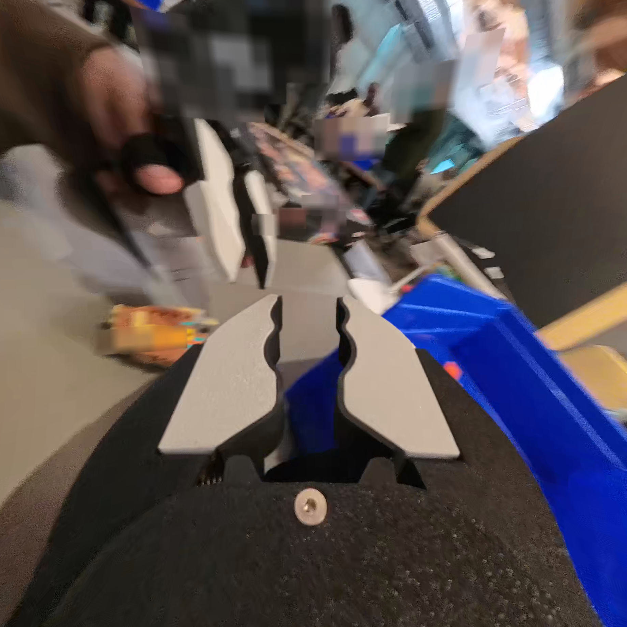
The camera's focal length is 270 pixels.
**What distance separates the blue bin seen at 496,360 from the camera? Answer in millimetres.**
366

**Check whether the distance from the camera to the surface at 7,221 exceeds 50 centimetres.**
no

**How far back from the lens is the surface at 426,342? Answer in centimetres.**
30.1

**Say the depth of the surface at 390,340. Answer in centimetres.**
9.9

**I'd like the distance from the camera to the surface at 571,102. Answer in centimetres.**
375.3

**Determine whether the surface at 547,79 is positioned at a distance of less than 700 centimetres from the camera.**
yes

